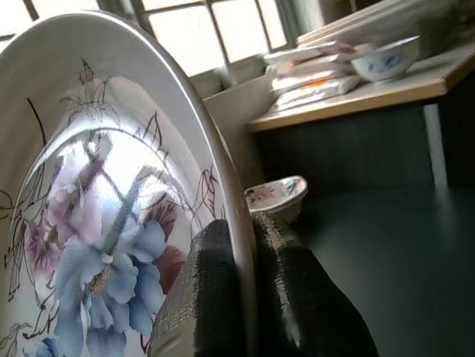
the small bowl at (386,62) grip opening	6.0 cm.
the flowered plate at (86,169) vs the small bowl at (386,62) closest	The flowered plate.
